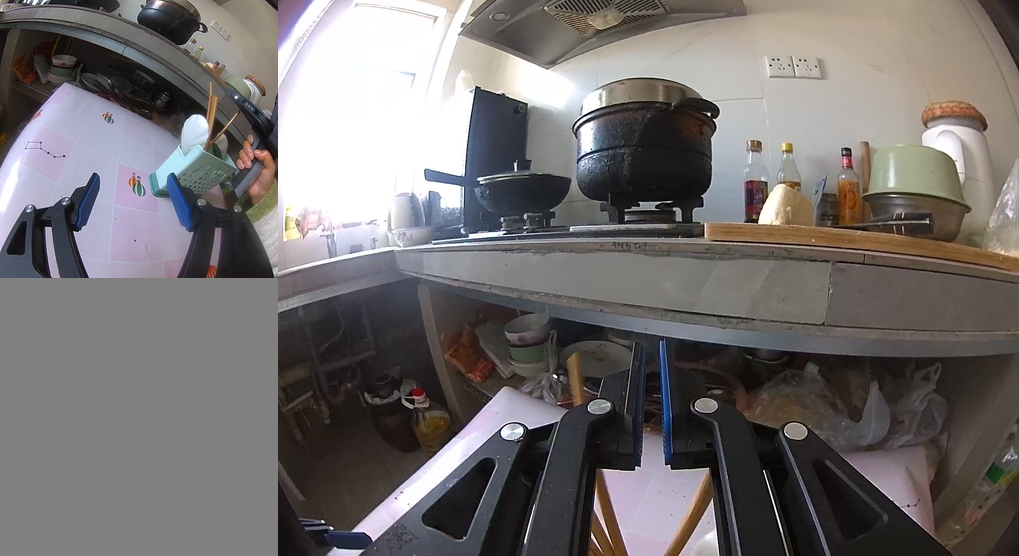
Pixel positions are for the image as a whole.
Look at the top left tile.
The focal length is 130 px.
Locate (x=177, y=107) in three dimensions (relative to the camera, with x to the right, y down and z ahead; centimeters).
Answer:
(27.2, -22.0, 89.3)

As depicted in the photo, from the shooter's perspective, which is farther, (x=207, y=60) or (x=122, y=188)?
(x=207, y=60)

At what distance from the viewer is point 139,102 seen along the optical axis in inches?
28.22

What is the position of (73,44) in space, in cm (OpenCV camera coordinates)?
(-47.6, -72.7, 71.1)

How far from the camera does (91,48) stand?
723 mm

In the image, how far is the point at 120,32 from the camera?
294 millimetres

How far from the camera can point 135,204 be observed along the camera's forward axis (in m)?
0.22

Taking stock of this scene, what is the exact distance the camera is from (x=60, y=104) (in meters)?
0.30

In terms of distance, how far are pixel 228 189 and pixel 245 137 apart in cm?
50.2

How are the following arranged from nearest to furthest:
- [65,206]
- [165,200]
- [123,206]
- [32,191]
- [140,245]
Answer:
1. [65,206]
2. [32,191]
3. [140,245]
4. [123,206]
5. [165,200]

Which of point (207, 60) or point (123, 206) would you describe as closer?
point (123, 206)

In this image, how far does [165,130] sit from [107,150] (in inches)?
12.54

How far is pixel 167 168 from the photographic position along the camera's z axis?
25.2 centimetres

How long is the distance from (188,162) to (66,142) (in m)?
0.23

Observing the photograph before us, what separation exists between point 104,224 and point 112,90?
1.495 ft

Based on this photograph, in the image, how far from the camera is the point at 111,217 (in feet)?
0.58

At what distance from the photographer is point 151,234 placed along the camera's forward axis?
0.18m
